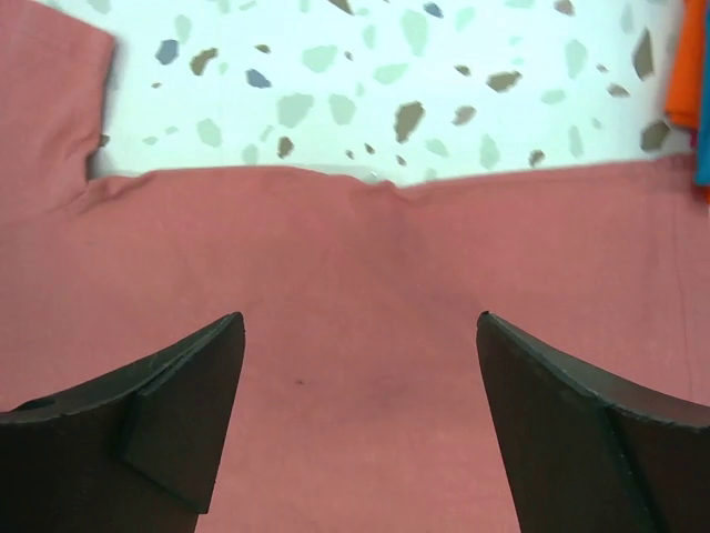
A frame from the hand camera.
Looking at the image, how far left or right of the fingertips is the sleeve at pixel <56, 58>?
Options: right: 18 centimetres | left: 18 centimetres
left: 18 centimetres
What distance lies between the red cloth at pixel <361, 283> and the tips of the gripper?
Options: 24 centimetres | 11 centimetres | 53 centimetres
11 centimetres
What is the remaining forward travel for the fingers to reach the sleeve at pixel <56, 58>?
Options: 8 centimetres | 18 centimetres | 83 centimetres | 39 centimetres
18 centimetres
